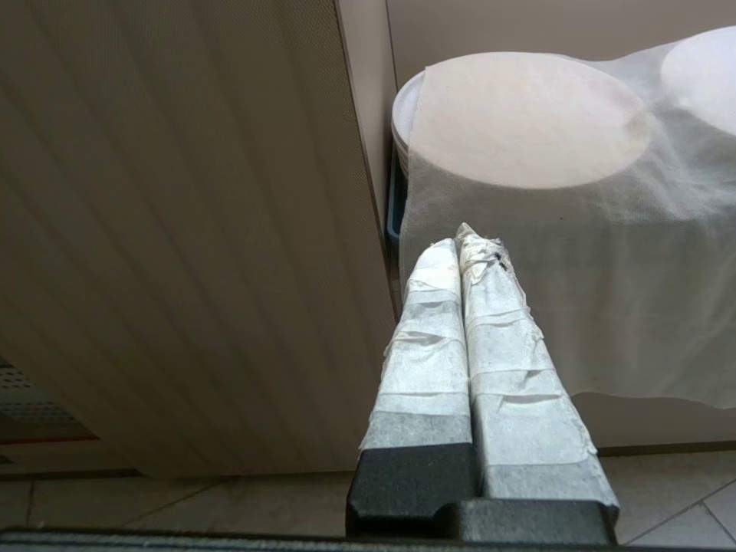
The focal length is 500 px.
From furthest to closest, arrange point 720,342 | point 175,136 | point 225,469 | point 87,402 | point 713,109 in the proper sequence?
point 225,469 > point 87,402 > point 720,342 > point 713,109 > point 175,136

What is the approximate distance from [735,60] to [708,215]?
0.656 feet

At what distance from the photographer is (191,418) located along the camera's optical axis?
0.594 m

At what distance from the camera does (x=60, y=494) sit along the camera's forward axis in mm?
800

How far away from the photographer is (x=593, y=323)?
0.428 m

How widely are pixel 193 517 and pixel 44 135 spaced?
59.6 cm

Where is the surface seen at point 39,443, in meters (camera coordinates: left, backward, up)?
(0.458, -0.732, -0.236)

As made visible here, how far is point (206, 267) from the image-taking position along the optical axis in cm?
40.9

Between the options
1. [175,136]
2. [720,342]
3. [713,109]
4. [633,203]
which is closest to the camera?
[175,136]

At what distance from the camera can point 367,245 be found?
0.376m

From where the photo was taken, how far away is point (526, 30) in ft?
1.931

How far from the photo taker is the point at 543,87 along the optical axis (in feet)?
1.507

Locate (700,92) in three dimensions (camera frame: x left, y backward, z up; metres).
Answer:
(-0.301, -0.412, 0.167)

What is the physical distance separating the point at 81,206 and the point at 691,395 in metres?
0.595

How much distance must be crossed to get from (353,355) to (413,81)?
0.276 m

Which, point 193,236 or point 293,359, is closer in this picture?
point 193,236

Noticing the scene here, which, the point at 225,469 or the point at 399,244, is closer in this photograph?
the point at 399,244

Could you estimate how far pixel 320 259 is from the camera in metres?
0.390

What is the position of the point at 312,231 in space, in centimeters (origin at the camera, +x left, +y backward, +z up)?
(4.0, -37.2, 3.3)

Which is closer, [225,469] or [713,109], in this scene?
[713,109]

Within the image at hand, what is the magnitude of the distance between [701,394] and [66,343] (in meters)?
0.650

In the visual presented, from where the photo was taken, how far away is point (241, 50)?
0.913ft

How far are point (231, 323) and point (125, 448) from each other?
32.6 centimetres
